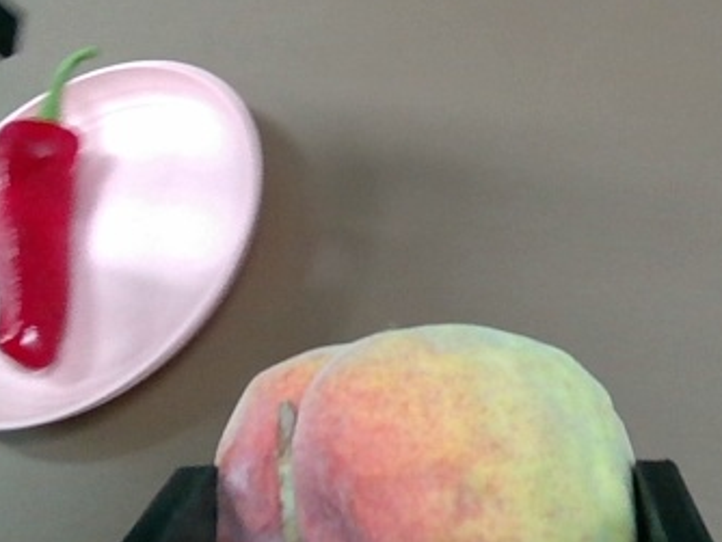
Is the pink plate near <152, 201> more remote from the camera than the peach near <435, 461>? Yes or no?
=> yes
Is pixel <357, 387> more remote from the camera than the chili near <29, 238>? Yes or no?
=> no
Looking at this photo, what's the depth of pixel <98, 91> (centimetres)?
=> 46.8 centimetres
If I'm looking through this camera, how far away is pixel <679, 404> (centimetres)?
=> 30.6 centimetres
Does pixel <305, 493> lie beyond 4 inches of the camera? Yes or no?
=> yes
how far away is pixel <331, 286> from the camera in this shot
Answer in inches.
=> 15.3 inches
